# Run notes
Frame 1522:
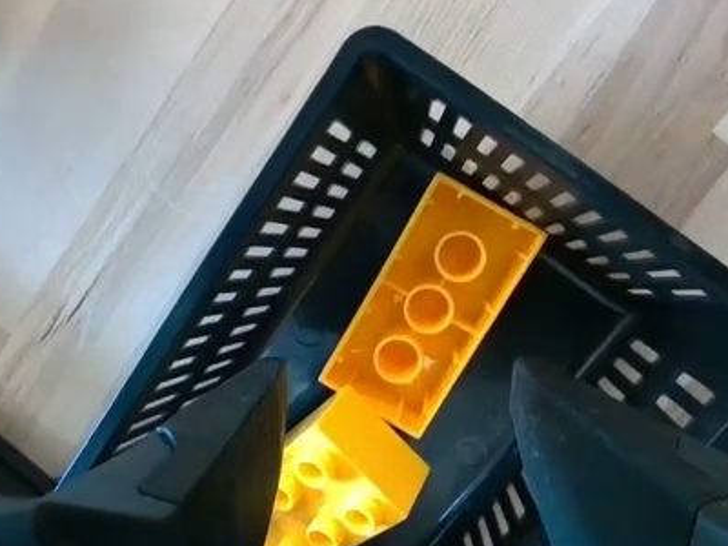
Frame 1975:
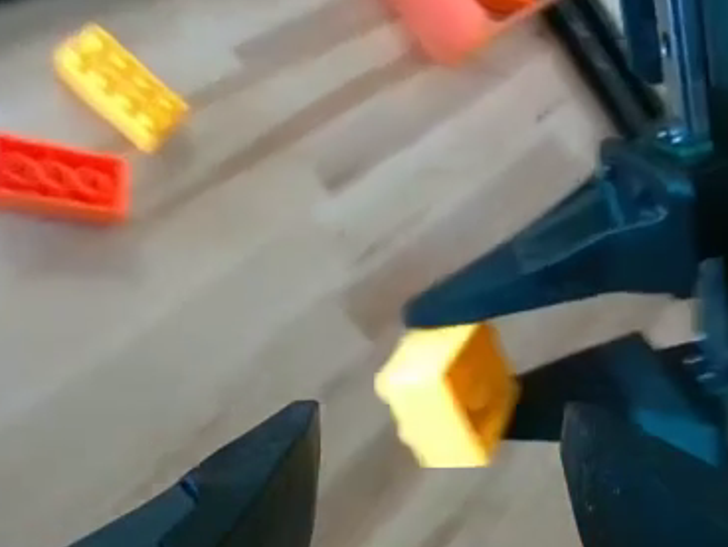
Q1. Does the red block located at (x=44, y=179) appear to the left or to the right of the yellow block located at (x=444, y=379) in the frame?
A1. Left

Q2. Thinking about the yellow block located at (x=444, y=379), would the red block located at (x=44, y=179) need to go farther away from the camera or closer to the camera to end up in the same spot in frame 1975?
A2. Closer

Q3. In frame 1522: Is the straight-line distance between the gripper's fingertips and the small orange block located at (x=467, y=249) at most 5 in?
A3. Yes

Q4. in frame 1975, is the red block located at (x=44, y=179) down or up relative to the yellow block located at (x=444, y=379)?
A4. Up

